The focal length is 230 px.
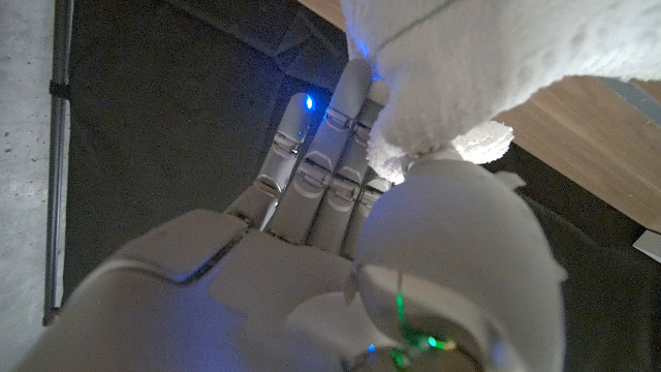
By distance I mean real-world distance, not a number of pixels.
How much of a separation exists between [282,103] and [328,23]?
14.8cm

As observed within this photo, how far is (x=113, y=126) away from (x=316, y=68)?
41.0 centimetres

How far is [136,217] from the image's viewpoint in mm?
496

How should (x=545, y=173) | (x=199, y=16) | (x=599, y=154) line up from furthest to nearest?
(x=545, y=173)
(x=199, y=16)
(x=599, y=154)

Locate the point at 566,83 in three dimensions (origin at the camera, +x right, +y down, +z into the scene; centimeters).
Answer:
(21.4, -9.5, 21.2)

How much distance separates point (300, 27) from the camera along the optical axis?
0.396 meters

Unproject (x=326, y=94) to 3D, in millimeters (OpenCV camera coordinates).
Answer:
(-14, -169, 422)

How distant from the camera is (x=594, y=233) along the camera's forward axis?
0.512 metres

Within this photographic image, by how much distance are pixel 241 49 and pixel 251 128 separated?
0.126m

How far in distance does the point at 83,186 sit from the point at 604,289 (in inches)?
47.87

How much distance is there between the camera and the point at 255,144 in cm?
44.7

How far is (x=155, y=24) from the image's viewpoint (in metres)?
0.400

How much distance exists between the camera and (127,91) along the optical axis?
16.88 inches

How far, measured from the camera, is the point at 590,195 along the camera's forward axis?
0.487m

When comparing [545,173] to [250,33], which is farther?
[545,173]

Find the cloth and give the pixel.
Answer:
[485, 63]

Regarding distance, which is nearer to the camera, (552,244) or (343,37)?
(343,37)

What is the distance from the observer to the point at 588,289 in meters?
0.564
